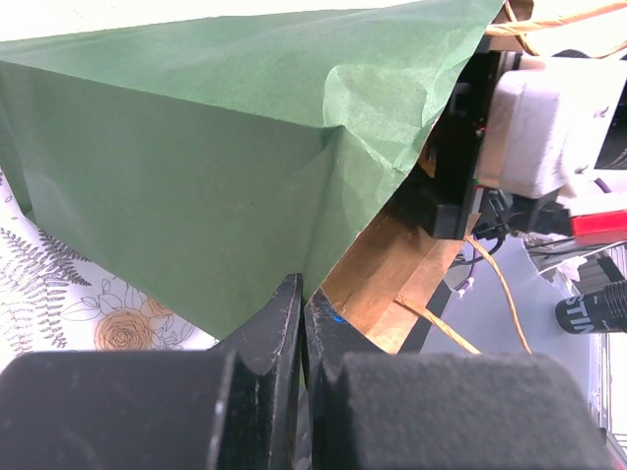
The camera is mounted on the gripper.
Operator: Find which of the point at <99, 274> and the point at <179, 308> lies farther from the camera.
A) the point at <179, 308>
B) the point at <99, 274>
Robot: B
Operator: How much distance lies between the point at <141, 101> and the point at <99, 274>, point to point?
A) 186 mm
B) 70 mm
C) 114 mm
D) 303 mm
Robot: A
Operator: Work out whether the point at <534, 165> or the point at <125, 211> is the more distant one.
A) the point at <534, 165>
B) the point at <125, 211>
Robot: B
